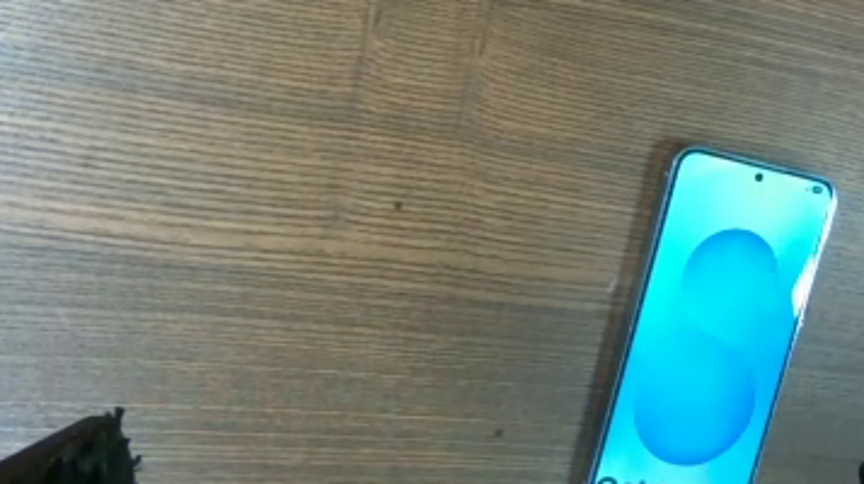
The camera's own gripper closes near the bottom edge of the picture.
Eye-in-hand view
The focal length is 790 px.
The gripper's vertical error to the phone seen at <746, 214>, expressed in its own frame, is 0.066 meters down.
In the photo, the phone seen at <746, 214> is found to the right of the gripper.
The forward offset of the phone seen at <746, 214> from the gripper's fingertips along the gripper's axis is 0.190 meters.
